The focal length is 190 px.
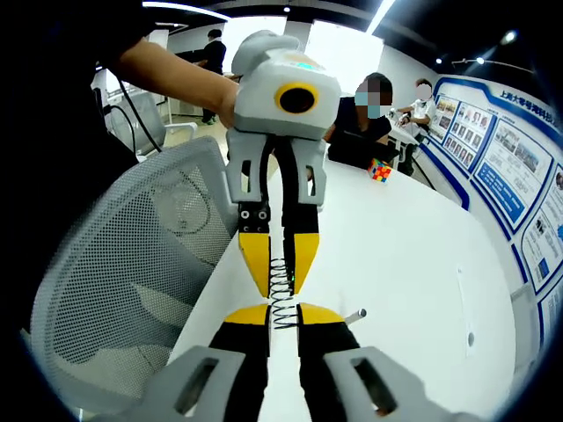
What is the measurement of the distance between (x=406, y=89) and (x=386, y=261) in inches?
185.39

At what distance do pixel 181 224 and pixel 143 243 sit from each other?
0.069m

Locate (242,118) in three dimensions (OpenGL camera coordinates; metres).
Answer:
(-0.030, 0.071, -0.116)

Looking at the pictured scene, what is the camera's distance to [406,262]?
1.091 ft

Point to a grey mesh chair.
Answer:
(133,255)

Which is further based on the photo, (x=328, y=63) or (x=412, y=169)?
(x=328, y=63)

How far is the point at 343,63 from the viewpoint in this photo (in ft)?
9.673

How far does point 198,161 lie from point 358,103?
0.832 metres

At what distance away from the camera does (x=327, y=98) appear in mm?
102

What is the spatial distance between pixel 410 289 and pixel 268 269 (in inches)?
12.50

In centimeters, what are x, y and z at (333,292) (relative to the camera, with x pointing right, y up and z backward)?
(7.6, -11.6, -26.6)

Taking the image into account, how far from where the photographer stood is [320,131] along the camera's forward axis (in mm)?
135

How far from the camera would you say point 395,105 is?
3.179m

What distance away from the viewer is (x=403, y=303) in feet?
0.855

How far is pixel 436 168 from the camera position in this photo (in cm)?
250.7

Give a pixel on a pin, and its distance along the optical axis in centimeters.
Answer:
(354, 315), 20.0 centimeters

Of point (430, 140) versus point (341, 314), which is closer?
point (341, 314)

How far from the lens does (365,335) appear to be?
21.8cm

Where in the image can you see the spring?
[280,294]

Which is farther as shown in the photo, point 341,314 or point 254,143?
point 341,314
